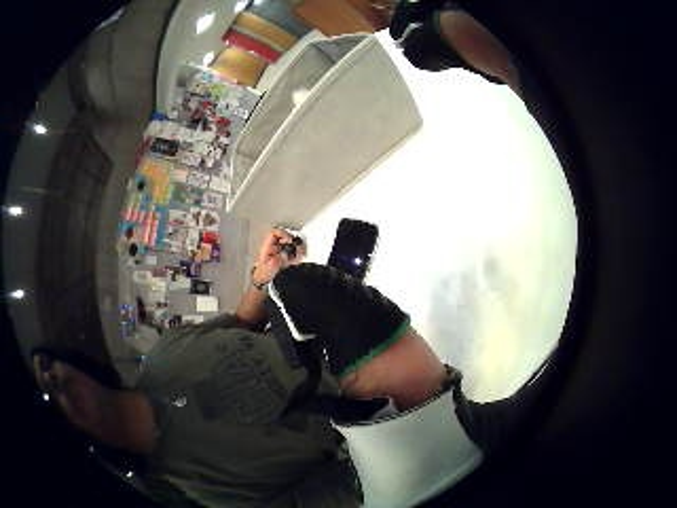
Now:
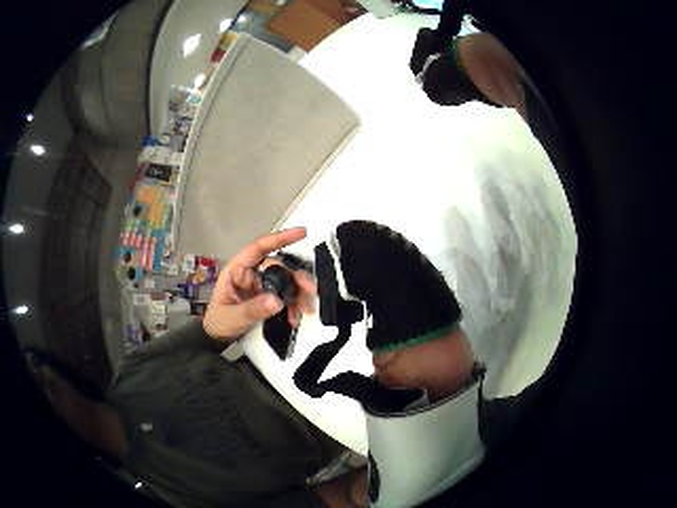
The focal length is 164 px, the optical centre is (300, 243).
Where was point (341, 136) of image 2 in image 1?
[410, 130]
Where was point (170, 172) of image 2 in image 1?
[176, 147]
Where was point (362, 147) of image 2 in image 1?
[426, 141]
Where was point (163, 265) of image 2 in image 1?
[166, 242]
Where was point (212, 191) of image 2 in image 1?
[301, 153]
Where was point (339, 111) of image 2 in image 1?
[415, 111]
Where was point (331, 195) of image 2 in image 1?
[398, 174]
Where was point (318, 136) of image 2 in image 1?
[396, 126]
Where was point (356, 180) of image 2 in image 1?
[421, 166]
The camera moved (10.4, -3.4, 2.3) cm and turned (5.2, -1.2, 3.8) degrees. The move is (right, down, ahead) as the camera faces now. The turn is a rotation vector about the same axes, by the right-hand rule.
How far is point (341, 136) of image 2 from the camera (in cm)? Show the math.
In image 1: (410, 130)
Lens distortion: too large to triangulate
Depth by eye ~ 16.7 cm
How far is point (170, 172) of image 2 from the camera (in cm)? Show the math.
In image 1: (176, 147)
Lens distortion: too large to triangulate
Depth by eye ~ 177.4 cm
